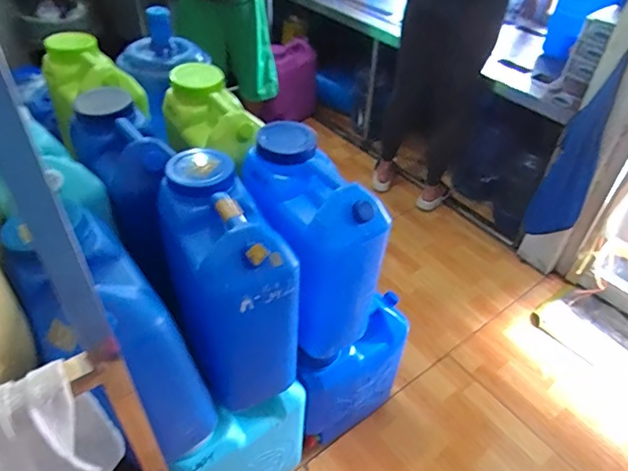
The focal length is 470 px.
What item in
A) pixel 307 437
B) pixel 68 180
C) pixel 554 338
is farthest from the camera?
pixel 554 338

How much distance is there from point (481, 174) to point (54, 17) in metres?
2.20

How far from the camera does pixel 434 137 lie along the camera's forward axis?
228.1cm

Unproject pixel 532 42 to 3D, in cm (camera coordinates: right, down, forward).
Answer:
(116.3, -102.7, 249.6)

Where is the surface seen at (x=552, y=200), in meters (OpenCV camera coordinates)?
(0.930, -0.135, 1.831)

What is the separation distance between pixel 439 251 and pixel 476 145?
0.60 meters

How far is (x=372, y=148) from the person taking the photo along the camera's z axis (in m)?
2.67

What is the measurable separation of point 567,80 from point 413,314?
109.7cm

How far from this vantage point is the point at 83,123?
1.04 m

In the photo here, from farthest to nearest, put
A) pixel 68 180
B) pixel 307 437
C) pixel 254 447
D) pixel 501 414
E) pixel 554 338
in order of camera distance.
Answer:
1. pixel 554 338
2. pixel 501 414
3. pixel 307 437
4. pixel 254 447
5. pixel 68 180

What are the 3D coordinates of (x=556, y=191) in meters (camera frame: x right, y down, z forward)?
(0.933, -0.169, 1.807)

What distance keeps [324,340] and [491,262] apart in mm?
1244

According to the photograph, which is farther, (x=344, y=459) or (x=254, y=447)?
(x=344, y=459)

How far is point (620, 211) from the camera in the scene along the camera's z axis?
5.362ft

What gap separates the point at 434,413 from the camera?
1509 millimetres

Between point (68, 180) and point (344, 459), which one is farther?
point (344, 459)

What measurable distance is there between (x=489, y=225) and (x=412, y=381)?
3.759 feet

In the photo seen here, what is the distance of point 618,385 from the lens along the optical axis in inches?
63.80

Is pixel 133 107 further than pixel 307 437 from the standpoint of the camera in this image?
No

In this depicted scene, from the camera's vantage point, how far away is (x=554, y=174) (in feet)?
5.85

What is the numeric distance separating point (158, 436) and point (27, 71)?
185.6cm

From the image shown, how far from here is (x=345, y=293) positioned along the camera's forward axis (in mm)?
926

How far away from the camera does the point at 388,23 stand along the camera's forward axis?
255.6cm
